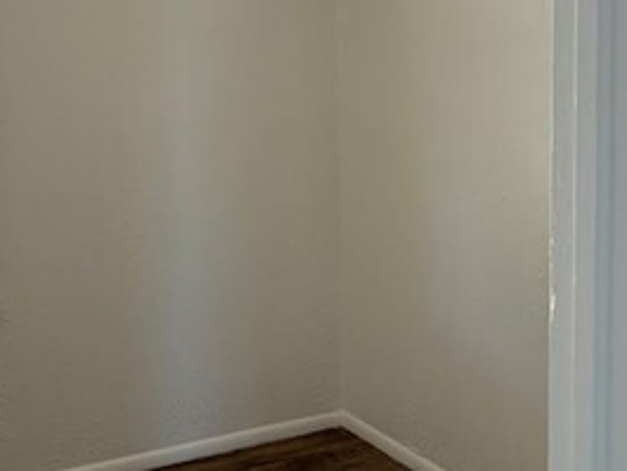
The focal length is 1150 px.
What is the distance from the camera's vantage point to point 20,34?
138 inches

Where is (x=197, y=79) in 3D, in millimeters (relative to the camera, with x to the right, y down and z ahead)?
(-394, -530, 3851)

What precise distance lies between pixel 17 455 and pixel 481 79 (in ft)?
6.27

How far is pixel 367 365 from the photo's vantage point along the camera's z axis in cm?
422

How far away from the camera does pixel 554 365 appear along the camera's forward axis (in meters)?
1.02

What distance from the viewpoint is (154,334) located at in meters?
3.95

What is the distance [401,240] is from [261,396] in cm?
79

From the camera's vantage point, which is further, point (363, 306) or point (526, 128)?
point (363, 306)

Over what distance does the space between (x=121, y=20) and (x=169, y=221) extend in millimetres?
702

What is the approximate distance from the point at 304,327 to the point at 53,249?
1.02m

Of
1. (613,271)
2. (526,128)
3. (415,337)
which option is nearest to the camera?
(613,271)

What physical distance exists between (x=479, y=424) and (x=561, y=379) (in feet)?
9.10

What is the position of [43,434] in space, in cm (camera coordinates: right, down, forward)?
(-89, 65, 380)

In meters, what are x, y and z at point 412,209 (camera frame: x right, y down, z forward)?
(0.33, -0.09, 3.87)

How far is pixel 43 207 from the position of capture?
3654 mm

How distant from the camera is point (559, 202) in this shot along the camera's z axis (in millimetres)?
1001

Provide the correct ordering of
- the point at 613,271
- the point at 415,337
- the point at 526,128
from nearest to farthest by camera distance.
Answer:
the point at 613,271 < the point at 526,128 < the point at 415,337

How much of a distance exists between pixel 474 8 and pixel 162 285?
1397 millimetres

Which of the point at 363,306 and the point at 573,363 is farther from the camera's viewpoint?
the point at 363,306

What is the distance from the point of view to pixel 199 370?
4.06m

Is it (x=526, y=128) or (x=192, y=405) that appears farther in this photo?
(x=192, y=405)

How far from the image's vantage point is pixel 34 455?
3.80 m

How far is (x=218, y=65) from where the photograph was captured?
153 inches
